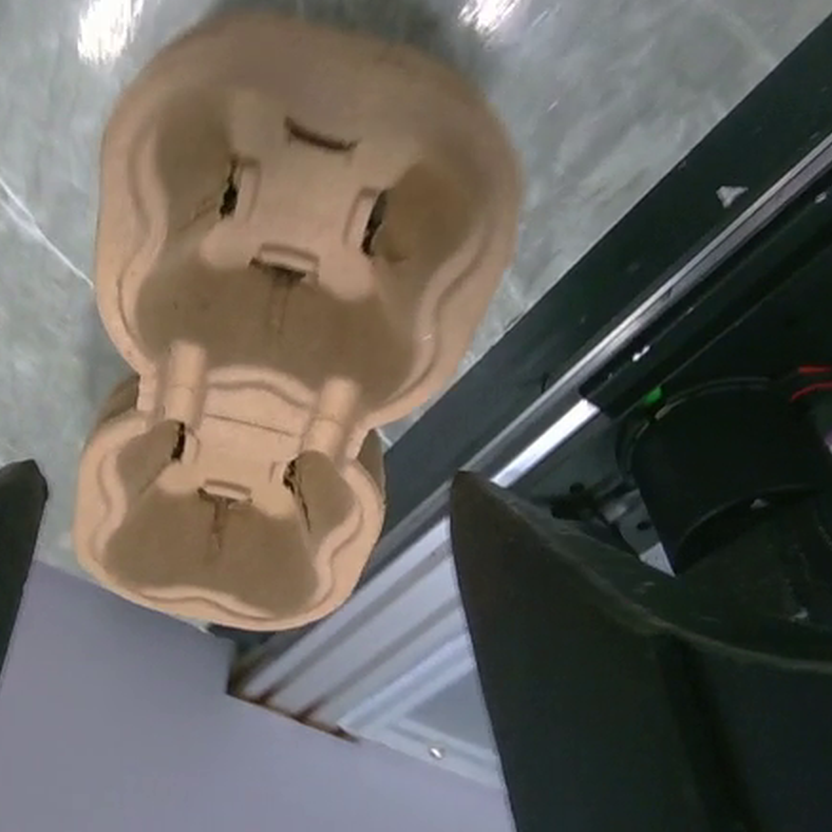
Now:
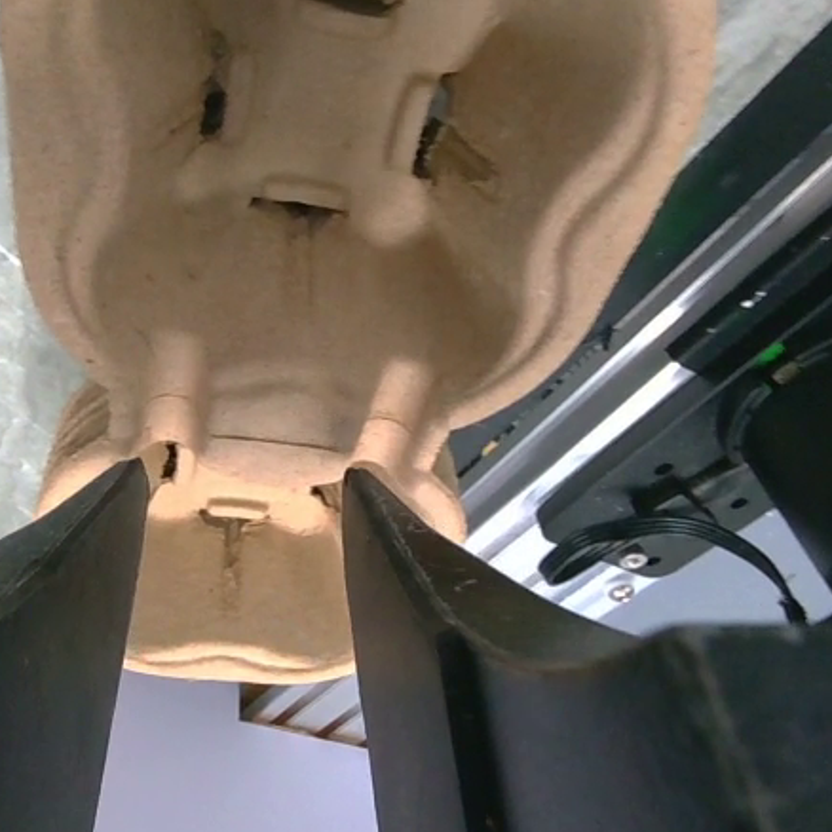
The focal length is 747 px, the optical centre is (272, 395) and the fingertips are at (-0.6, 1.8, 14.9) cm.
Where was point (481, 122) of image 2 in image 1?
[400, 225]
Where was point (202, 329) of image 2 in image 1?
[206, 342]
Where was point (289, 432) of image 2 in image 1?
[258, 417]
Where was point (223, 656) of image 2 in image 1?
[201, 598]
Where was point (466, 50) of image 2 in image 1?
[396, 177]
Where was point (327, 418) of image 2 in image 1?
[284, 411]
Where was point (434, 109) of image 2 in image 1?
[374, 212]
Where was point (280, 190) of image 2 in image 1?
[271, 256]
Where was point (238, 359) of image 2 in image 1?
[228, 364]
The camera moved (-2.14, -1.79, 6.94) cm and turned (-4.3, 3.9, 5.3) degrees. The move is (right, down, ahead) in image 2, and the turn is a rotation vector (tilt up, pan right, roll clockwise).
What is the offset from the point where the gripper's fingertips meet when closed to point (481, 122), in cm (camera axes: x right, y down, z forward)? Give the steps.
Match in image 1: (400, 225)
Lens distortion: small
Corrected for the turn = (400, 225) rotated by (4.3, -3.9, -5.3) degrees = (331, 158)
Disparity in x = 331 - 481 = -150 px
Pixels from centre = 331 - 272 = 59 px
Depth = (focal length · move right - pixels from centre · move ahead) / disparity = (747 · (-2.14) - 59 · 6.94) / (-150) = (-1598.58 - 409.46) / (-150) = -2008.04 / (-150) = 13.4 cm
Right of the camera = (x - centre x) · depth / focal length = (481 - 272) · 13.4 / 747 = 3.7 cm
Down from the camera = (y - centre y) · depth / focal length = (122 - 395) · 13.4 / 747 = -4.9 cm
From the fingertips = (right, down, depth) - fingertips = (3.7, -4.9, 13.4) - (-0.6, 1.8, 14.9) = (4.3, -6.7, -1.5) cm
Between the fingers? no
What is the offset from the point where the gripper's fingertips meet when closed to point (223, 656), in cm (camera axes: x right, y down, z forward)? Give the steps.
Match in image 1: (201, 598)
Lens distortion: small
Corrected for the turn = (201, 598) rotated by (4.3, -3.9, -5.3) degrees = (167, 548)
Disparity in y = 548 - 656 = -108 px
Pixels from centre = 548 - 395 = 153 px
Depth = (focal length · move down - pixels from centre · move ahead) / disparity = (747 · (-1.79) - 153 · 6.94) / (-108) = (-1337.13 - 1061.82) / (-108) = -2398.95 / (-108) = 22.2 cm
Right of the camera = (x - centre x) · depth / focal length = (223 - 272) · 22.2 / 747 = -1.5 cm
Down from the camera = (y - centre y) · depth / focal length = (656 - 395) · 22.2 / 747 = 7.8 cm
From the fingertips = (right, down, depth) - fingertips = (-1.5, 7.8, 22.2) - (-0.6, 1.8, 14.9) = (-0.9, 6.0, 7.3) cm
Between the fingers? no
